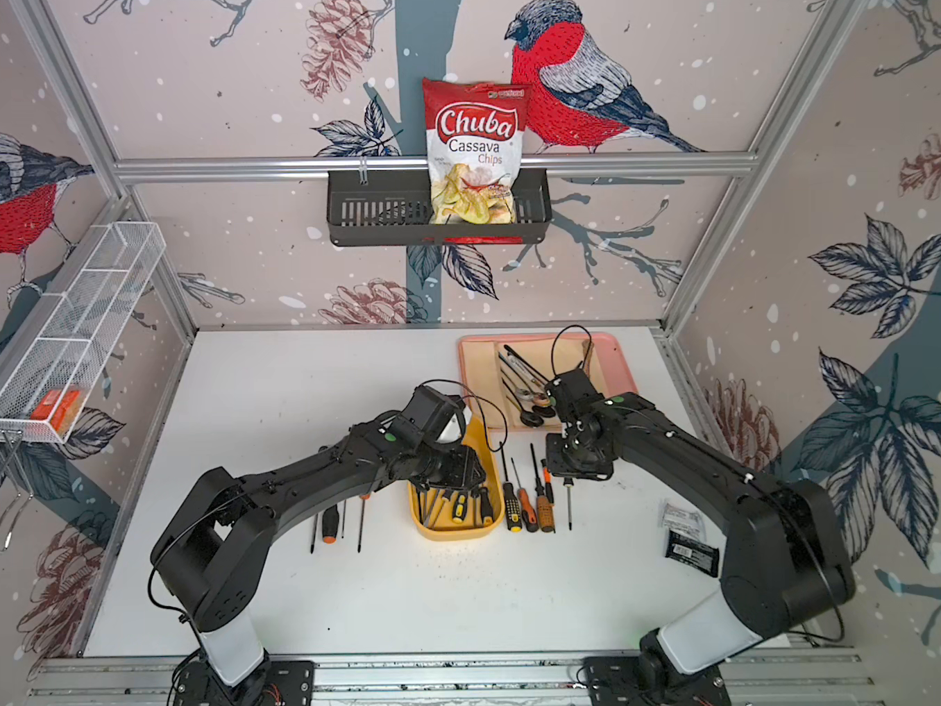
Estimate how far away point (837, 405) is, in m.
0.802
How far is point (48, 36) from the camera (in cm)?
76.4
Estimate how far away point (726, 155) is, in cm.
94.3
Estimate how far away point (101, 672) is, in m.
0.776
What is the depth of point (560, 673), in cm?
77.7
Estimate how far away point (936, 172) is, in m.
0.644
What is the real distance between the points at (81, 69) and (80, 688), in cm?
97.7
